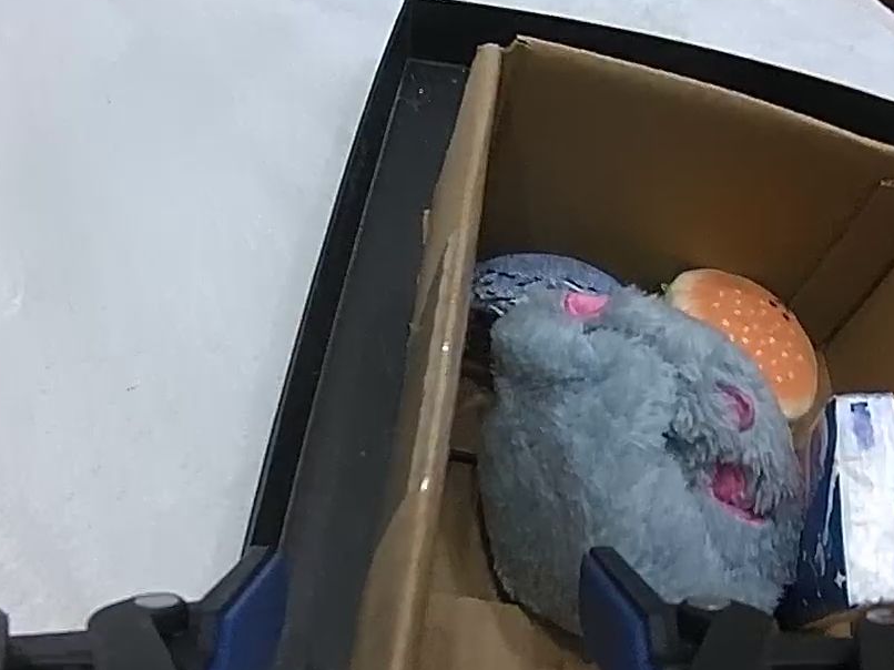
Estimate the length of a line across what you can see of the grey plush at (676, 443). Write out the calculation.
True size ~ 7.6 cm
Edge pixels: (480, 445), (793, 442)
Size in pixels = sqrt((793 - 480)**2 + (445 - 442)**2) = 313 px
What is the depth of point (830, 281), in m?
0.243
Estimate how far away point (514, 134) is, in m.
0.218
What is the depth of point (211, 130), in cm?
31.9
